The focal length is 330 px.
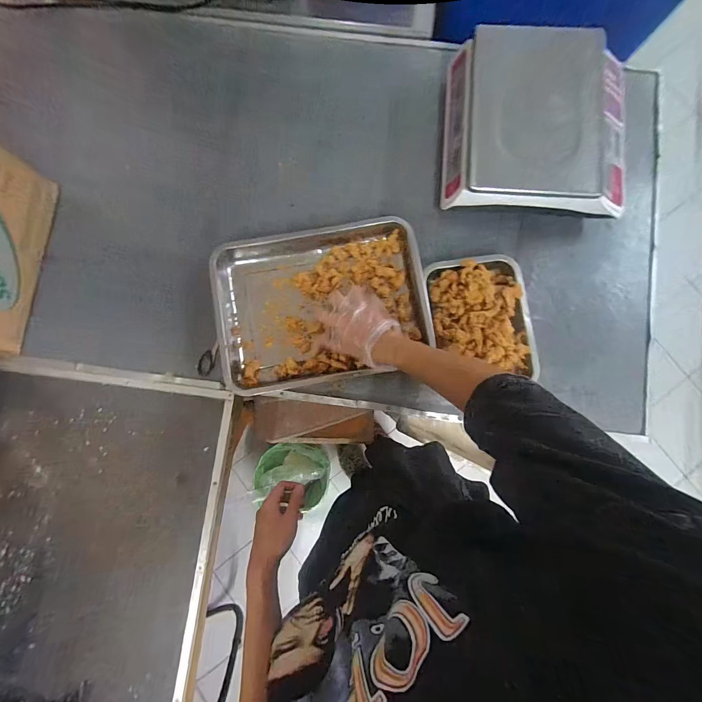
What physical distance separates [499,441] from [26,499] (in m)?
0.857

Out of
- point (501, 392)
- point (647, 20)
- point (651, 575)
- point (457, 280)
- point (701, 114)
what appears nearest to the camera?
point (651, 575)

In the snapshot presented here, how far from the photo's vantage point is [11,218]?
0.603 meters

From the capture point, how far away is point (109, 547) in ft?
2.119

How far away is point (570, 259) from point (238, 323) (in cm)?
68.2

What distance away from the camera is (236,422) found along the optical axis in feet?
2.262

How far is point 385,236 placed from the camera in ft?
2.183

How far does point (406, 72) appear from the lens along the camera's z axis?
0.740 meters

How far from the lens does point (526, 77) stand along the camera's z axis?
1.907 feet

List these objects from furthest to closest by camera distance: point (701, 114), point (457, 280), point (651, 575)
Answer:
point (701, 114)
point (457, 280)
point (651, 575)

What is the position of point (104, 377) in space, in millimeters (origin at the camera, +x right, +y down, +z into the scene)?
(-484, 51, 653)

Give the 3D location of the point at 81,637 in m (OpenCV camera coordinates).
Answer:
(-0.502, 0.533, 0.619)

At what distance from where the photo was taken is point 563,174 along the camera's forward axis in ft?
1.898

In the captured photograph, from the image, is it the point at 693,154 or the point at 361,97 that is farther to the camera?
the point at 693,154

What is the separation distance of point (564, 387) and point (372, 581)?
53.3 centimetres

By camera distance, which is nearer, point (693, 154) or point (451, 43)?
point (451, 43)

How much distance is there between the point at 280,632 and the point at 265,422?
60.3cm

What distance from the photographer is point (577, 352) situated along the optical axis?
0.651 m

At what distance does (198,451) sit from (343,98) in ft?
2.628

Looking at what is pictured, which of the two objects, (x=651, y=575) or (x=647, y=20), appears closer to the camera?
(x=651, y=575)

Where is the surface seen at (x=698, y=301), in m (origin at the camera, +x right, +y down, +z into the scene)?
(1.492, -0.211, 1.428)

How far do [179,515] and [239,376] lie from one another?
28.7cm

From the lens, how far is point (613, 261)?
2.201 feet
